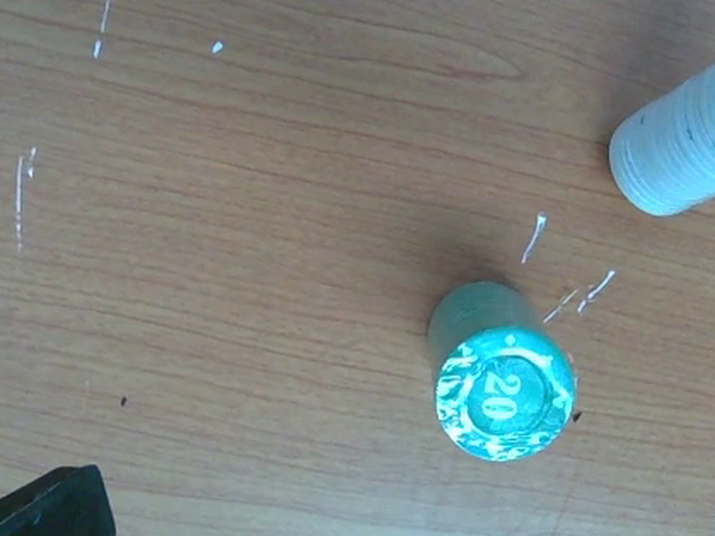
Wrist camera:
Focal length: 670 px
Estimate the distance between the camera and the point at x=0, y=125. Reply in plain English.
Its depth is about 9.0 in.

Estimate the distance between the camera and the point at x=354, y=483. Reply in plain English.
Its depth is about 9.1 in.

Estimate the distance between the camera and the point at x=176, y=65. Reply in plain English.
Its depth is about 9.1 in.

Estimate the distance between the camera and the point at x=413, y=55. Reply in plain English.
Its depth is about 9.2 in.

